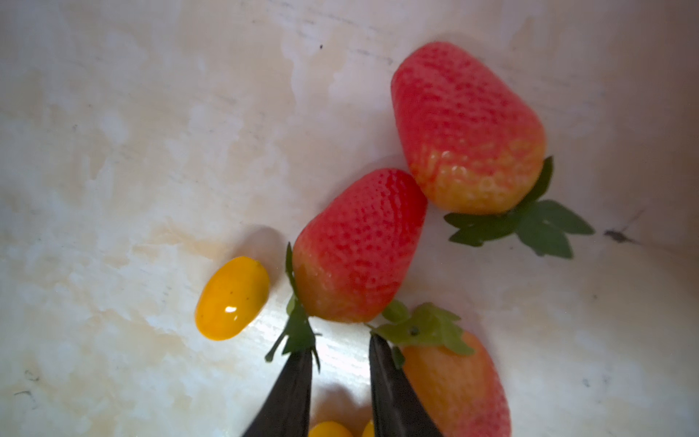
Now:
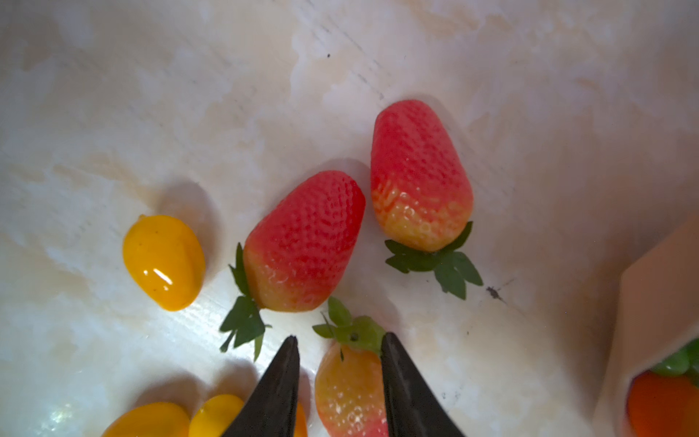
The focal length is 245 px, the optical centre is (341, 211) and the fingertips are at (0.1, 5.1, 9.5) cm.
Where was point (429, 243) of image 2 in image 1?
[499, 201]
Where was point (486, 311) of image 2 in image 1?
[615, 262]
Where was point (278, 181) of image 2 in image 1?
[313, 193]
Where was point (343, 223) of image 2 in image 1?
[397, 217]
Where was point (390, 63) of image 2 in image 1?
[388, 21]
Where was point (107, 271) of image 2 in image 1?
[193, 326]
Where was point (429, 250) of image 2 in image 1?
[501, 210]
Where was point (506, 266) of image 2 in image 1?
[625, 196]
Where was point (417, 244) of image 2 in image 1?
[483, 207]
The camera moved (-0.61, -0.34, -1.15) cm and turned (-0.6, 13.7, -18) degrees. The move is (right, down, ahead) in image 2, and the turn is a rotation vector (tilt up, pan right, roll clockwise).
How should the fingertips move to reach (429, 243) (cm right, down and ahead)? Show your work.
In image 1: (499, 201)
Lens distortion: small
Corrected for the turn = (499, 201) rotated by (0.6, -13.7, 18) degrees = (423, 235)
Shift in y = 235 - 243 = -8 px, too small to triangulate
Depth by eye ~ 10.3 cm
Right of the camera = (x - centre x) * depth / focal length = (429 - 341) * 10.3 / 245 = 3.7 cm
Down from the camera = (y - centre y) * depth / focal length = (243 - 211) * 10.3 / 245 = 1.3 cm
From the fingertips = (right, down, depth) - fingertips = (3.7, 1.3, 10.3) - (0.1, 5.1, 9.5) = (3.6, -3.8, 0.8) cm
Between the fingers? no
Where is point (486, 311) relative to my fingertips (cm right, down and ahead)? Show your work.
In image 1: (615, 262)
Lens distortion: small
Corrected for the turn = (615, 262) rotated by (0.6, -13.7, 18) degrees = (488, 309)
Shift in x = 488 - 486 = 2 px, too small to triangulate
Depth by eye ~ 13.4 cm
Right of the camera ~ 8.0 cm
Down from the camera ~ 5.1 cm
From the fingertips = (right, down, depth) - fingertips = (8.0, 5.1, 13.4) - (0.1, 5.1, 9.5) = (7.9, 0.0, 3.9) cm
Between the fingers? no
